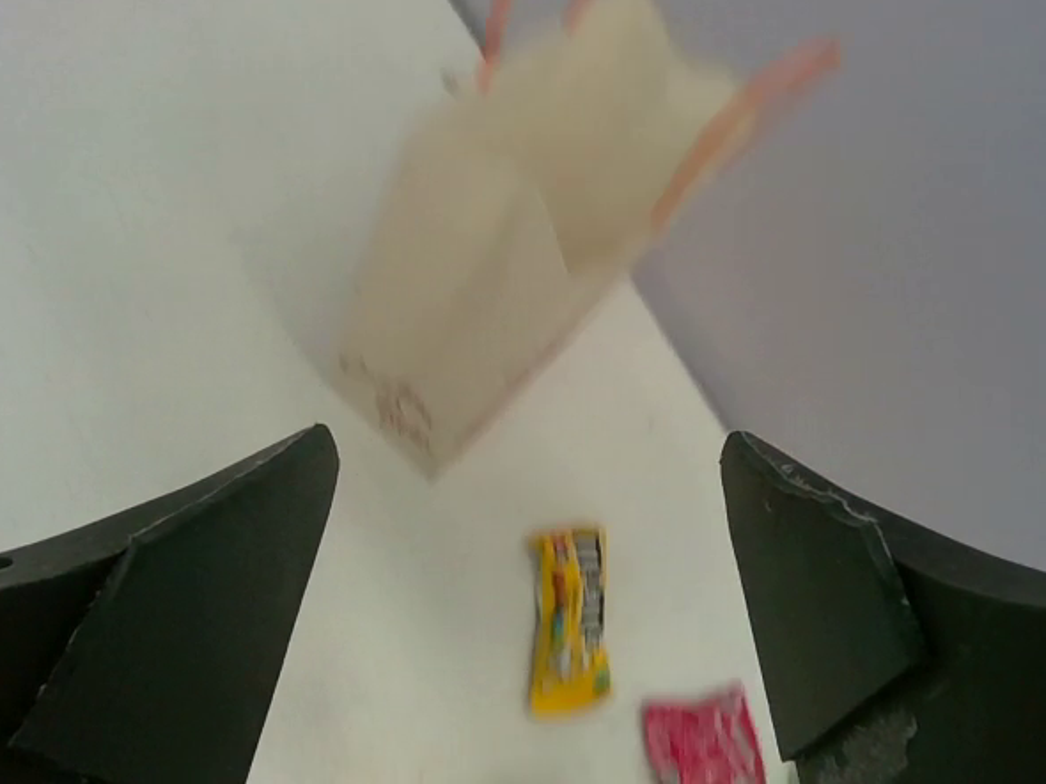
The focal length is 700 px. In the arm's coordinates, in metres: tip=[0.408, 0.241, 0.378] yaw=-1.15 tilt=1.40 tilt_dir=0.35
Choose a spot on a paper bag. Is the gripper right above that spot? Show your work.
Paper bag: at (539, 181)
Going straight down, the gripper lands at: (319, 642)
Error right in the image ≈ 0.035 m
Error up in the image ≈ 0.165 m
Image right, in the arm's axes = (cos(yaw), sin(yaw)) = (cos(-1.15), sin(-1.15)) = (0.408, -0.913)
Image up, in the arm's axes = (-sin(yaw), cos(yaw)) = (0.913, 0.408)
Move = error right × image right + error up × image up = 0.035 × (0.408, -0.913) + 0.165 × (0.913, 0.408) = (0.165, 0.035) m
Target = tip + move = (0.408, 0.241) + (0.165, 0.035) = (0.573, 0.276) m
Length of the move = √(0.165² + 0.035²) = 0.169 m
Lined up (within 0.02 m)? 0.169 ≥ 0.02, so no
